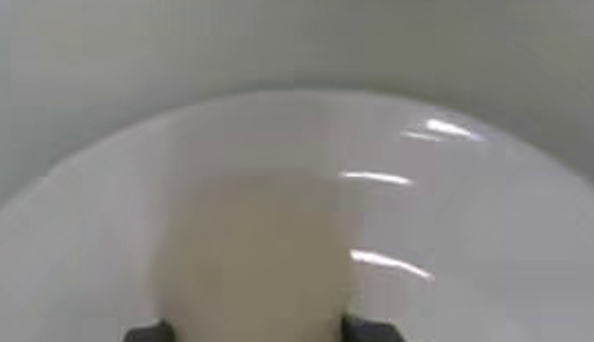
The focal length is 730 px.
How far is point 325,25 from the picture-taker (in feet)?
0.89

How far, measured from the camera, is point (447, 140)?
0.812ft

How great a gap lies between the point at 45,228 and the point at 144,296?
0.04 metres

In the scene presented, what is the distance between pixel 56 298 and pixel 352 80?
5.13 inches

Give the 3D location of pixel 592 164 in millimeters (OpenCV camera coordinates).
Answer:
(111, -2, 286)

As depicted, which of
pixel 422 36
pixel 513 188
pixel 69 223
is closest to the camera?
pixel 69 223

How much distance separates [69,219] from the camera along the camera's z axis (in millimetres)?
229

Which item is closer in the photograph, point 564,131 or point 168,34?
point 168,34

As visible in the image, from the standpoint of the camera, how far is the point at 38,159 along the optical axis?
252mm

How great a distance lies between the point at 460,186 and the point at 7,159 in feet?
0.52

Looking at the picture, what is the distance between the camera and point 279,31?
269 mm

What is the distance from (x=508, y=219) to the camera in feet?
0.84

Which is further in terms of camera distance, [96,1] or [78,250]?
[96,1]

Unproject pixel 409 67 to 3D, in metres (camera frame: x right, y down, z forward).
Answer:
(0.041, -0.039, 0.276)

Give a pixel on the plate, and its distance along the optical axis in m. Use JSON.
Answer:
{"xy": [577, 327], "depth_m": 0.263}

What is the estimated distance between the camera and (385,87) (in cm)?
27.4

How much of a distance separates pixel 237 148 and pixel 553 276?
0.12 meters

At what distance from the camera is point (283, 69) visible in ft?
0.88
